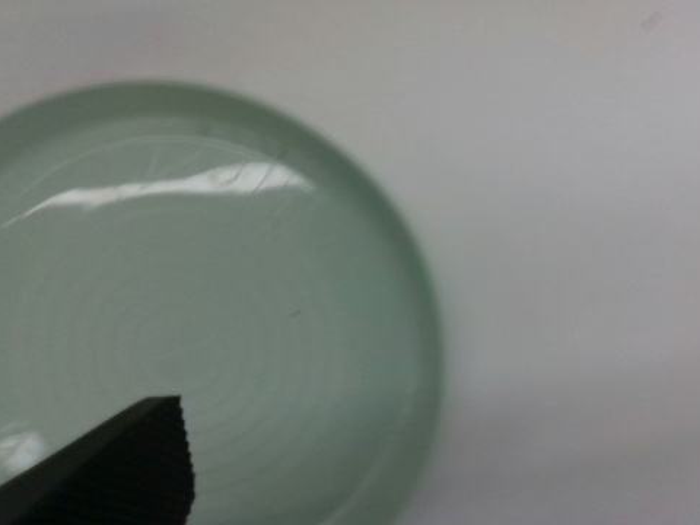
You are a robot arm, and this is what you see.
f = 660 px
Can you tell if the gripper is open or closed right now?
Can't tell; only one finger shows

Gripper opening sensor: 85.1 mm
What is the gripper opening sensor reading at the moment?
85.1 mm

The gripper needs to line up with the green bowl at column 178, row 292; what side-to-side move does that take?
left: 94 mm

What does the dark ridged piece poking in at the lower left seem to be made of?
Black rubber or plastic

By how much should the gripper move forward to bring its tips level with the green bowl at column 178, row 292?
about 102 mm

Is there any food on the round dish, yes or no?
No

